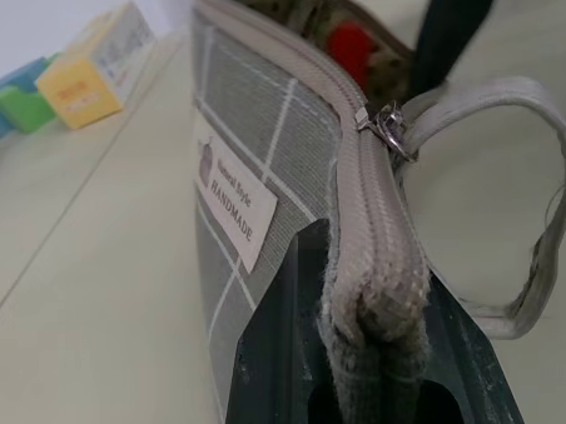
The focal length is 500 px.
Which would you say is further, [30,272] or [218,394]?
[30,272]

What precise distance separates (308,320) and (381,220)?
17 millimetres

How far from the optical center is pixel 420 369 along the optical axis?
60mm

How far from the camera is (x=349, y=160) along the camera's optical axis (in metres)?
0.080

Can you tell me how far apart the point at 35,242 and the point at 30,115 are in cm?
29.3

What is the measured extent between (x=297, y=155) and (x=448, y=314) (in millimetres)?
55

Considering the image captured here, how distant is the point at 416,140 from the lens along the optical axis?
8.5 centimetres

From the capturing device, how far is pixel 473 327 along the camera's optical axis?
0.227 feet

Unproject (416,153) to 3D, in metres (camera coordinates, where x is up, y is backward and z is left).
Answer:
(0.011, -0.087, -0.024)

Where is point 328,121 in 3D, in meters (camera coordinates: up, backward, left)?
(0.018, -0.099, -0.009)

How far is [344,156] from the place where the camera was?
8.2cm

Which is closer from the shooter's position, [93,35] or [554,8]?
[554,8]

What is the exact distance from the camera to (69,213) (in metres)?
0.361

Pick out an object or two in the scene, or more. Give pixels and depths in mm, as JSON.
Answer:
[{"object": "open grid pouch", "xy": [259, 151], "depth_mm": 130}]

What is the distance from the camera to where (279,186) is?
119mm

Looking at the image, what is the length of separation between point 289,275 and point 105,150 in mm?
389

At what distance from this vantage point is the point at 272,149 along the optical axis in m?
0.124

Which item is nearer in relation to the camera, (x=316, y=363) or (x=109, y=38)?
(x=316, y=363)
